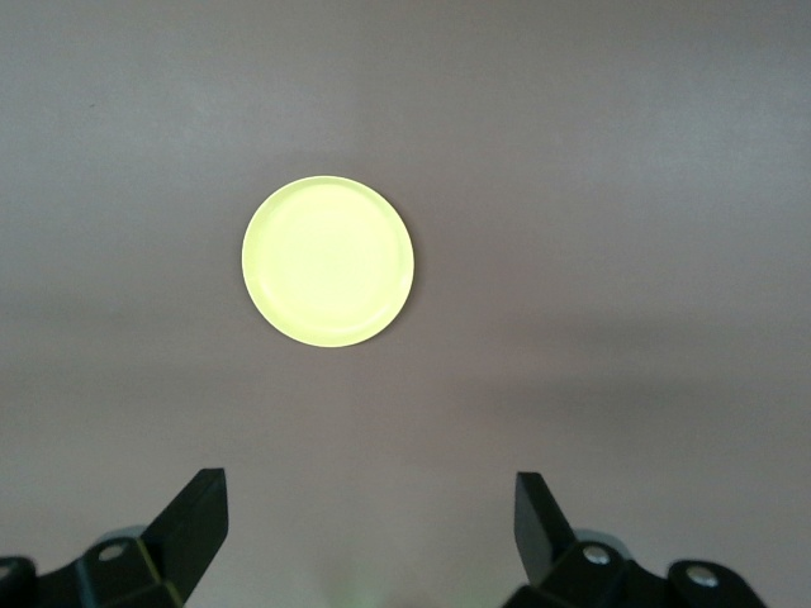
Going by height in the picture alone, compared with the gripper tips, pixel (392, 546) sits lower.
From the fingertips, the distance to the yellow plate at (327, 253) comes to 0.402 metres.
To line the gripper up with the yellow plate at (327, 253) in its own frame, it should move 0.075 metres to the left and 0.073 metres up.
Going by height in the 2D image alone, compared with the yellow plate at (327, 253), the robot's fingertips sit lower.
